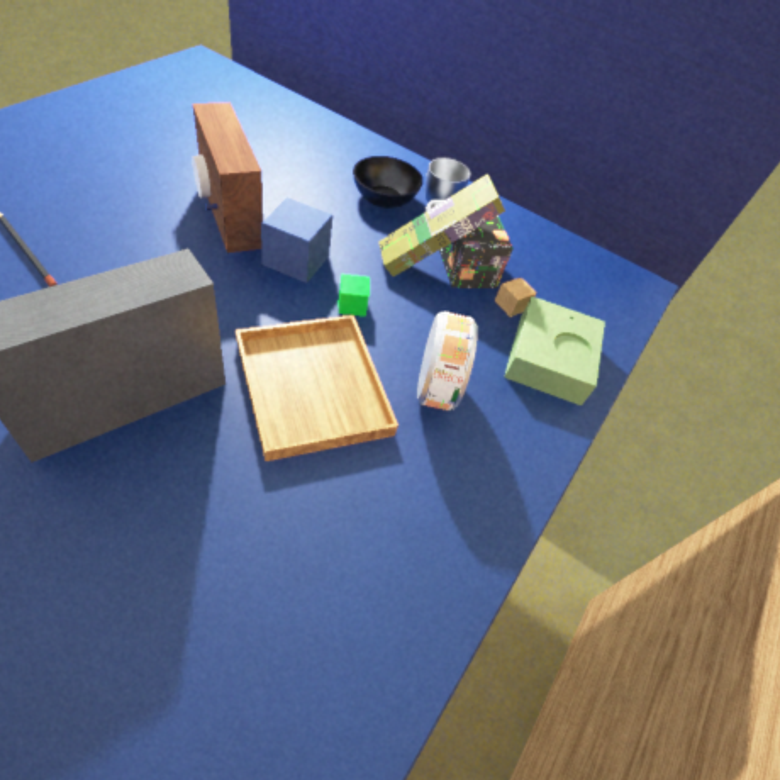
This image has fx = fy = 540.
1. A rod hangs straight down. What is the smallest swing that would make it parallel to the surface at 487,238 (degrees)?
90 degrees
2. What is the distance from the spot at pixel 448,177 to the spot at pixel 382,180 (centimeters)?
9.0 centimeters
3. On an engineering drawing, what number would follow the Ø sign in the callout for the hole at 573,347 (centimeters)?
4.0 centimeters
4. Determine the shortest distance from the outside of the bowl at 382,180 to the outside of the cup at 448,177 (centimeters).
0.8 centimeters
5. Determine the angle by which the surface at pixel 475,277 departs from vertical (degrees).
0 degrees
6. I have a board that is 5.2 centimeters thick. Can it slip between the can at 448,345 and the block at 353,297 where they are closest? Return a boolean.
True
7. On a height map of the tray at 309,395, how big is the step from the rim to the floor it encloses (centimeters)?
1.3 centimeters
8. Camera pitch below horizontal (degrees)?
51 degrees
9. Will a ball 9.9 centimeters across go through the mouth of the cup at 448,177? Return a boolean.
False
